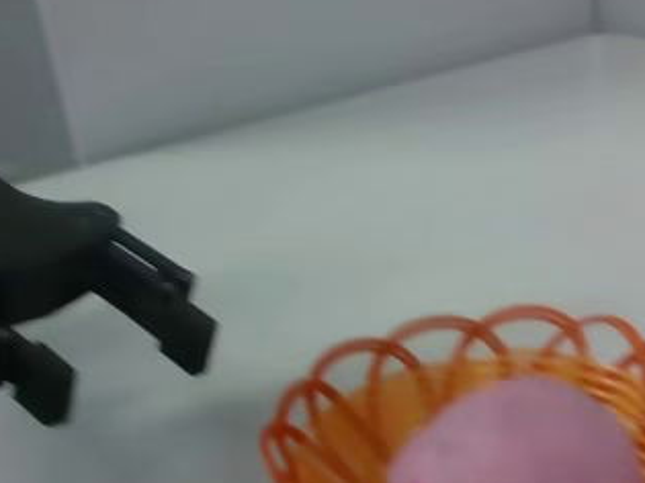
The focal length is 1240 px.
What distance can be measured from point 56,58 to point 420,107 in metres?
0.246

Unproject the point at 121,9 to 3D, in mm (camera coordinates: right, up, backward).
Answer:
(-133, 153, -824)

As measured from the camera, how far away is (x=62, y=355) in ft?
1.717

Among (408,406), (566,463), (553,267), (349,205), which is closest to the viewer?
(566,463)

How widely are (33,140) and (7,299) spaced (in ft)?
2.402

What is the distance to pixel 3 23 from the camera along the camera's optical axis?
3.418 ft

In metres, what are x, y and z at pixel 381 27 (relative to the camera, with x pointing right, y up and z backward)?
(0.041, 0.148, -0.879)

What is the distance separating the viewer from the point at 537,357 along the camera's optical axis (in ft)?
1.267

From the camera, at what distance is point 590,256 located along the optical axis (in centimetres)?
52.9

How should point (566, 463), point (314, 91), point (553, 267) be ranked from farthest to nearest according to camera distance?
point (314, 91) → point (553, 267) → point (566, 463)

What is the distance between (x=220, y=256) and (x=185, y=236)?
0.144ft

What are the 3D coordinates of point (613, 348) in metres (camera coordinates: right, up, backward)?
(0.102, -0.038, -0.444)

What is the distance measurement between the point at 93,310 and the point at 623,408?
0.930ft

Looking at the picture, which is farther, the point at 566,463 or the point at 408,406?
the point at 408,406

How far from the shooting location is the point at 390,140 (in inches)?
29.80

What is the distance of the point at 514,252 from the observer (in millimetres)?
548

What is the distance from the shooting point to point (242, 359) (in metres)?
0.489

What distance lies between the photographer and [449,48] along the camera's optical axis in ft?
2.950

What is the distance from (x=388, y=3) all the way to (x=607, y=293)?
1.409 ft

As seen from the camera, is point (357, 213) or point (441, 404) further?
point (357, 213)

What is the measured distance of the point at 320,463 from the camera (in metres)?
0.360

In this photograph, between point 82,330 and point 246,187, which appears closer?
point 82,330

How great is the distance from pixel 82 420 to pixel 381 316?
12.9 centimetres
